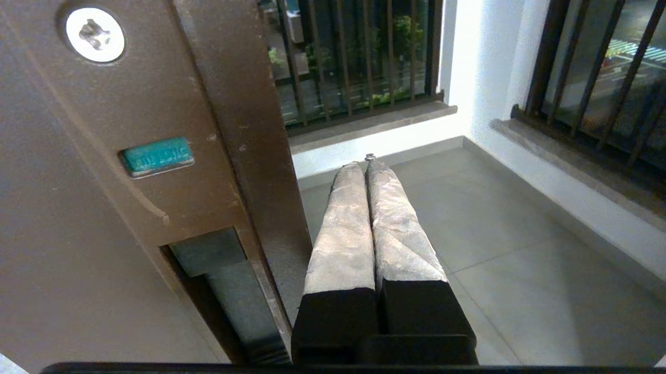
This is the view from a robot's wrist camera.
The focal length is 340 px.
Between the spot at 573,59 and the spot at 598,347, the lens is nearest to the spot at 598,347.
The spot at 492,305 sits 122 centimetres from the camera.
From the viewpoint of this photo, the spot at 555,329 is 113 centimetres away.
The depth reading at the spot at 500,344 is 111 centimetres.
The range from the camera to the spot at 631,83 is 126 centimetres.
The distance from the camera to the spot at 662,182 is 120 centimetres.
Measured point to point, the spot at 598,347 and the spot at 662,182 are 65 centimetres apart.
